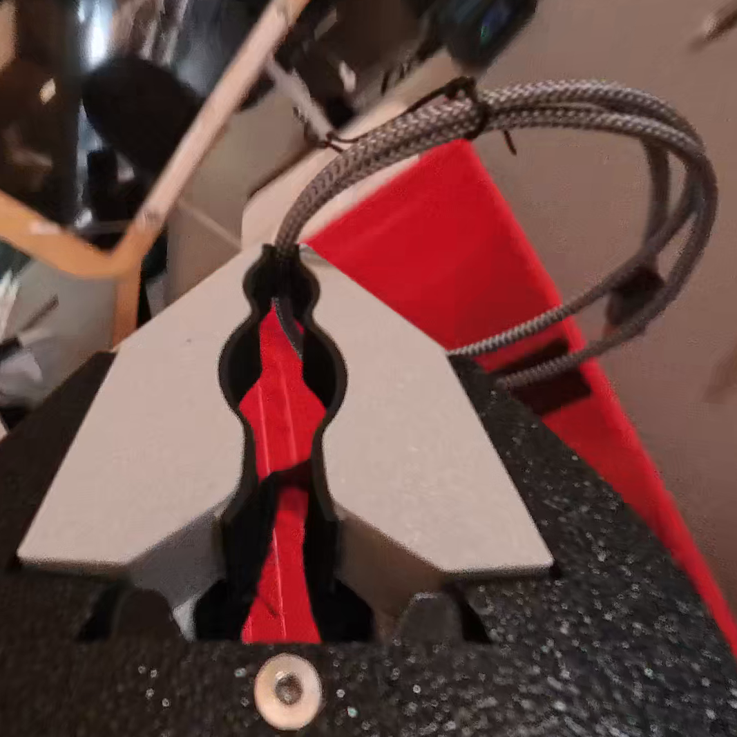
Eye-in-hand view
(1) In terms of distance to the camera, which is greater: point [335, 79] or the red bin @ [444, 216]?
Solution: Point [335, 79].
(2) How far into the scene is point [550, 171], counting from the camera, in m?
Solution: About 0.42 m.
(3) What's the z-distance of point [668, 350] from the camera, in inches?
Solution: About 13 in.
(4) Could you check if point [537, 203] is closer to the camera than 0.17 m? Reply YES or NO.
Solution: NO.
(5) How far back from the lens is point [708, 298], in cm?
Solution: About 34 cm.
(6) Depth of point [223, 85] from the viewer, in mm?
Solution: About 404 mm.
